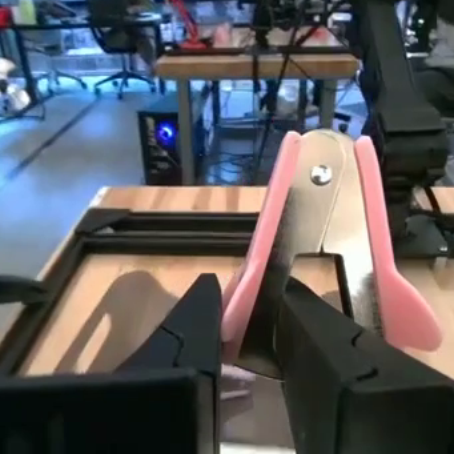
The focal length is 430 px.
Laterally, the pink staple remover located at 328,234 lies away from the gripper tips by 1.6 cm right.
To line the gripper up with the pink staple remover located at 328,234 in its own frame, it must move 1.7 cm up.
